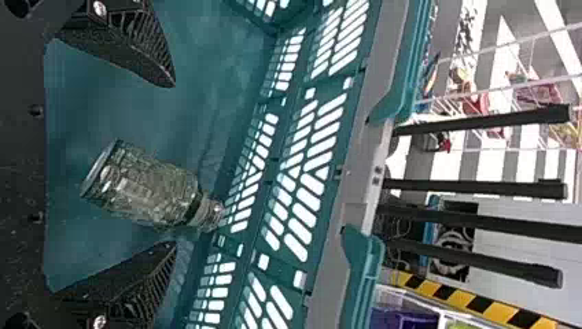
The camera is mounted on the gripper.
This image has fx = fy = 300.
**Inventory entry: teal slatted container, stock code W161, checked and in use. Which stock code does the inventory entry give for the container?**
The stock code given is W161.

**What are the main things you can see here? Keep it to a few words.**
Clear bottle, teal crate, black gripper fingers, striped tape

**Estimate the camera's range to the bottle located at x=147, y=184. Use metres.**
0.267

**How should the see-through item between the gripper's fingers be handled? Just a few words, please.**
Grip it gently around the middle

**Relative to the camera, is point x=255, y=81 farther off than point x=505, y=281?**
No

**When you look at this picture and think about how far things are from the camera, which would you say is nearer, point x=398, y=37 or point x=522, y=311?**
point x=398, y=37

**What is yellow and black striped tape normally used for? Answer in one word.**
Warning

